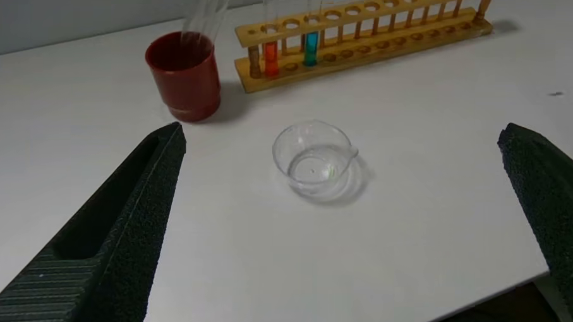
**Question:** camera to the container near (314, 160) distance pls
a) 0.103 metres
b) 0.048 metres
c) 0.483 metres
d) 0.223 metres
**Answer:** c

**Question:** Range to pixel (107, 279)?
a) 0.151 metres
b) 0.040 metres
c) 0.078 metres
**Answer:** c

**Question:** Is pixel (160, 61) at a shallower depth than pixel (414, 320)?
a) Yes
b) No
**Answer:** b

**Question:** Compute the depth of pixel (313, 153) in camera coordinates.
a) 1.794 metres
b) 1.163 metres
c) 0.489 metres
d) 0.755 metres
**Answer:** c

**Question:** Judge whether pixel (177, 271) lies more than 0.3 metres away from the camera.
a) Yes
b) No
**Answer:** a

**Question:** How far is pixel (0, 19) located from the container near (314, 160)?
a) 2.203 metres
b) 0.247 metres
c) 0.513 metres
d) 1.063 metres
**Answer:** c

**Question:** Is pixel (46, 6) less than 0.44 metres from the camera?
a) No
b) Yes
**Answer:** a

